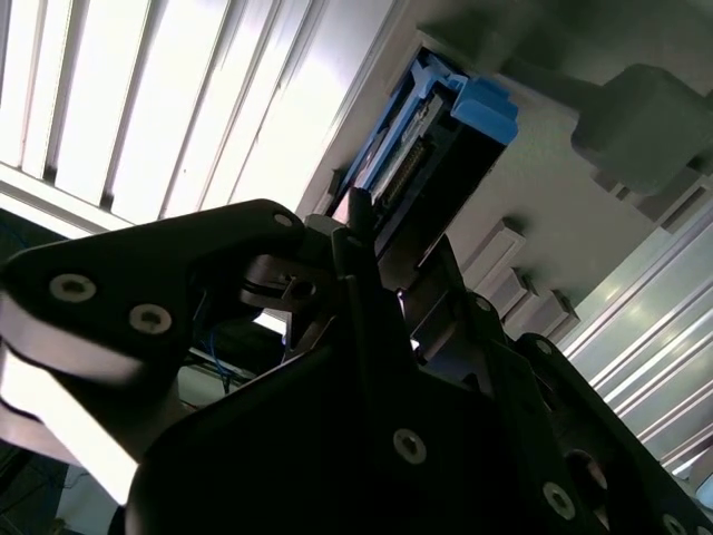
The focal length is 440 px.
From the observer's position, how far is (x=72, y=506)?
169.8cm

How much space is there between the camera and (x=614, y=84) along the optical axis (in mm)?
128

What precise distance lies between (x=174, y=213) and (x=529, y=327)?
262 mm

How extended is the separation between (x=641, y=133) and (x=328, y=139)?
184 mm

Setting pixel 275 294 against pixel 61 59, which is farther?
pixel 61 59

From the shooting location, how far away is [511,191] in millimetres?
274

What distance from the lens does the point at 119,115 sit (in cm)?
27.5

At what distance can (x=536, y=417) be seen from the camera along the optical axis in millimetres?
83

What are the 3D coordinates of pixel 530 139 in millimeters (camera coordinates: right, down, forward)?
(103, -74, 258)

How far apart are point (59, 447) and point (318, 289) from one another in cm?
6.2

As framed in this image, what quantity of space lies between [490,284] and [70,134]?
0.969 ft

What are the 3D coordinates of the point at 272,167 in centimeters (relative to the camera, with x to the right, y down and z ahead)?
(-5.4, -6.3, 28.5)

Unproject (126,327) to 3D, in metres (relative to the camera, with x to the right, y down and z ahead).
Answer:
(-0.035, 0.009, 0.066)

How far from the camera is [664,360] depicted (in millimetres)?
338

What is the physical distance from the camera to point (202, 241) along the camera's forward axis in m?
0.092

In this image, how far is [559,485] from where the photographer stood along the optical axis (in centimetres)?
7.0

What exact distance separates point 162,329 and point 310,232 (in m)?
0.057

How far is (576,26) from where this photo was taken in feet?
0.752

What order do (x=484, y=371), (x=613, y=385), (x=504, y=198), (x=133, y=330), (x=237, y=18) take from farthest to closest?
(x=613, y=385) > (x=504, y=198) > (x=237, y=18) > (x=484, y=371) > (x=133, y=330)

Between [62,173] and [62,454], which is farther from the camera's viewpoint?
[62,173]

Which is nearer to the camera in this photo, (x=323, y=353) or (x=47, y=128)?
(x=323, y=353)

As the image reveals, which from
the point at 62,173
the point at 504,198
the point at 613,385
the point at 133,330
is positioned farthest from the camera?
the point at 613,385

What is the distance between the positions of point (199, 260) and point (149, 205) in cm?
24.9
